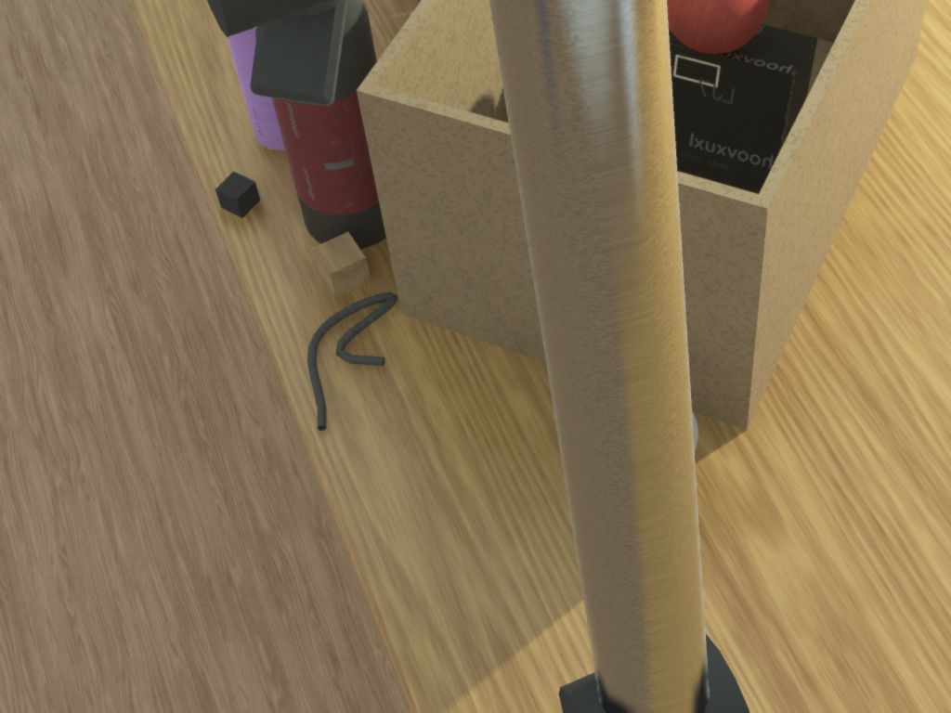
the spot at (824, 80) depth = 36.1 in.
farther from lens, the block at (238, 194) or the spot at (665, 669) = The block at (238, 194).
depth of the cube at (342, 265) = 43.9 in.
depth at the spot at (942, 19) = 49.3 in.
camera range to the spot at (299, 356) = 43.6 in.
the spot at (382, 249) z-depth = 45.6 in.
the block at (238, 194) to the cube at (342, 265) dist = 4.6 in.
estimated 3D distance, the spot at (382, 249) to the spot at (942, 19) = 19.3 in.
